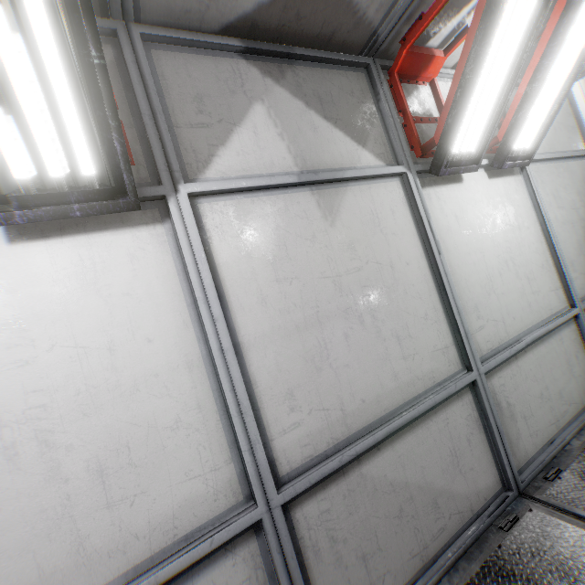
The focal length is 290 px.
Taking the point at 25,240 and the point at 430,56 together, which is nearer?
the point at 25,240

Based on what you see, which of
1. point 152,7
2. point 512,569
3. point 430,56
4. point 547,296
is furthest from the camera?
point 547,296

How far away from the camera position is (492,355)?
106 inches

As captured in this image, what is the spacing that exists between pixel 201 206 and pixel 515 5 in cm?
260

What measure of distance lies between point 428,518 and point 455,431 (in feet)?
2.15

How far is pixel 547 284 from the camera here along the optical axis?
329 centimetres

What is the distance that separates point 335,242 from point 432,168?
1266 mm

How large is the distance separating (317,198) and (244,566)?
2.29 m

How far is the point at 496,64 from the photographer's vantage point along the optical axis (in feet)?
7.40

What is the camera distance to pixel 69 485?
133cm

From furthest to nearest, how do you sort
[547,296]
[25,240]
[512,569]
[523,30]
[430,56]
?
[547,296]
[430,56]
[523,30]
[512,569]
[25,240]

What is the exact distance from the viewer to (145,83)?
1732 millimetres

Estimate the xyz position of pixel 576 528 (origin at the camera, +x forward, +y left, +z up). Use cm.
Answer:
(204, -198, -165)

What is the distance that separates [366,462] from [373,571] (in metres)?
0.64

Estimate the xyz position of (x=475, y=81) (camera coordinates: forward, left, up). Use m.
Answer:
(2.19, -1.37, 1.58)

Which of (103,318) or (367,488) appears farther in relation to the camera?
(367,488)

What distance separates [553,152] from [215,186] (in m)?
4.67

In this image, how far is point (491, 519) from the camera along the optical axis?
7.47 feet

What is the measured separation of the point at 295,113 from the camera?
223 cm

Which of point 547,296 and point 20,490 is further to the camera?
point 547,296

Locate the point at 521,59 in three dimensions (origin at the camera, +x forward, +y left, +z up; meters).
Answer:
(2.34, -1.83, 1.86)

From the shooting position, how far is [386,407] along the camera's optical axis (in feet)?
6.94

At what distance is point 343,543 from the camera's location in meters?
1.81
